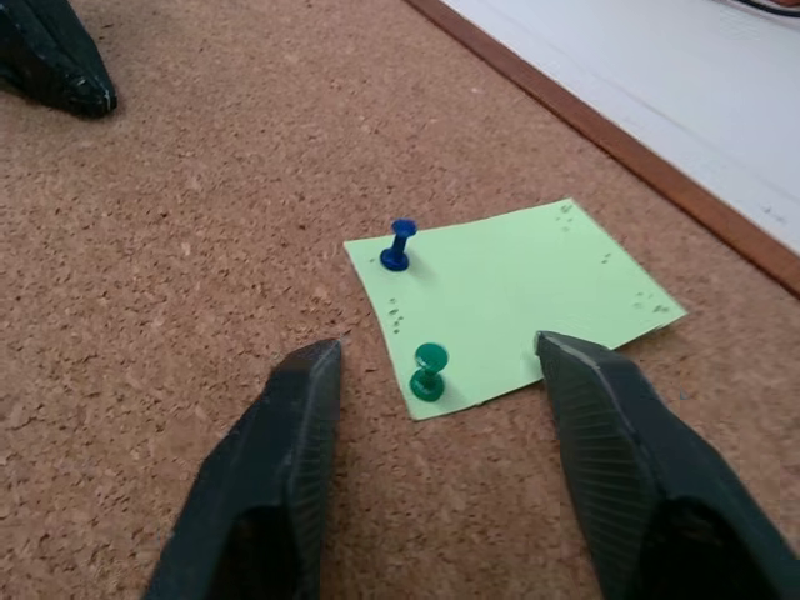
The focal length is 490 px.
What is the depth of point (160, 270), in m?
0.12
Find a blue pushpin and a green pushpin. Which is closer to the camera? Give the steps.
Blue pushpin: pixel (400, 243), depth ≈ 12.3 cm
Green pushpin: pixel (428, 369), depth ≈ 9.8 cm
Comparison: 9.8 < 12.3
Answer: green pushpin
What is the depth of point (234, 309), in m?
0.11
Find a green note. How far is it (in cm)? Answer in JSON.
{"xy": [526, 294], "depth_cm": 13.0}
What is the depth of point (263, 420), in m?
0.08
